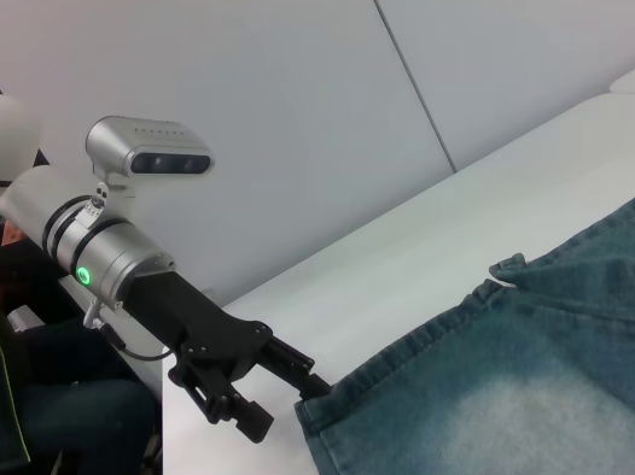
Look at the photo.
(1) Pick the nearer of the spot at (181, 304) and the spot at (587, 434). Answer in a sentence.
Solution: Comparing the spot at (181, 304) with the spot at (587, 434), the nearer to the camera is the spot at (587, 434).
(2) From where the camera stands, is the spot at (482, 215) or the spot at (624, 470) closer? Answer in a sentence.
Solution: From the camera's viewpoint, the closer of the spot at (482, 215) and the spot at (624, 470) is the spot at (624, 470).
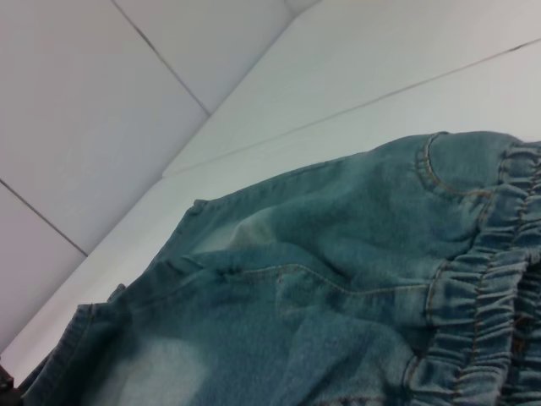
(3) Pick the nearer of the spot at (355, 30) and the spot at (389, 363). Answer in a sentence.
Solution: Comparing the spot at (355, 30) with the spot at (389, 363), the nearer to the camera is the spot at (389, 363).
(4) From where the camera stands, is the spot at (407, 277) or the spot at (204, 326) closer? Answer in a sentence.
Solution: From the camera's viewpoint, the closer of the spot at (407, 277) and the spot at (204, 326) is the spot at (407, 277).
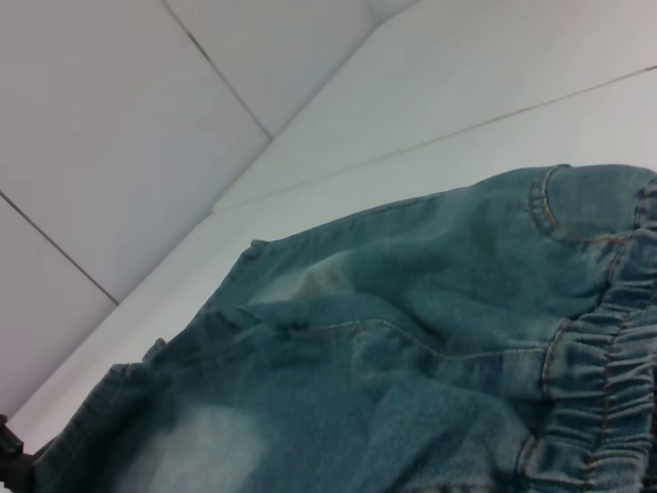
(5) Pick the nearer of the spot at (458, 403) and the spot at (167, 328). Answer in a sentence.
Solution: Comparing the spot at (458, 403) with the spot at (167, 328), the nearer to the camera is the spot at (458, 403).
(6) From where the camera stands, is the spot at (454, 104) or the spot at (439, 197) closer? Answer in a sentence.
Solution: From the camera's viewpoint, the closer of the spot at (454, 104) and the spot at (439, 197) is the spot at (439, 197).
